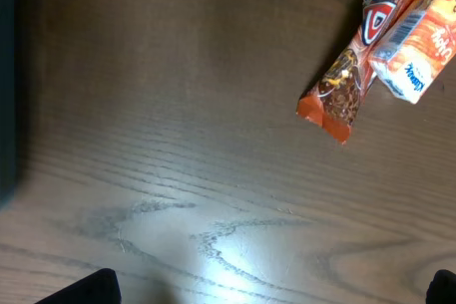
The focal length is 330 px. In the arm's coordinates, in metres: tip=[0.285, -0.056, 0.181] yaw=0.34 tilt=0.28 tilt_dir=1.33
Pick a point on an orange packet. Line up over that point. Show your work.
Orange packet: at (421, 43)
Going straight down, the gripper lands at: (235, 164)
Offset right in the image ≈ 0.133 m
Offset up in the image ≈ 0.095 m
Image right, in the arm's axes = (cos(yaw), sin(yaw)) = (cos(0.34), sin(0.34)) = (0.943, 0.333)
Image up, in the arm's axes = (-sin(yaw), cos(yaw)) = (-0.333, 0.943)
Move = offset right · image right + offset up · image up = 0.133 · (0.943, 0.333) + 0.095 · (-0.333, 0.943) = (0.094, 0.134) m
New position = tip + move = (0.285, -0.056) + (0.094, 0.134) = (0.379, 0.078) m
Length of the move = √(0.094² + 0.134²) = 0.164 m
Lined up to begin with (within 0.02 m)? 0.164 ≥ 0.02, so no
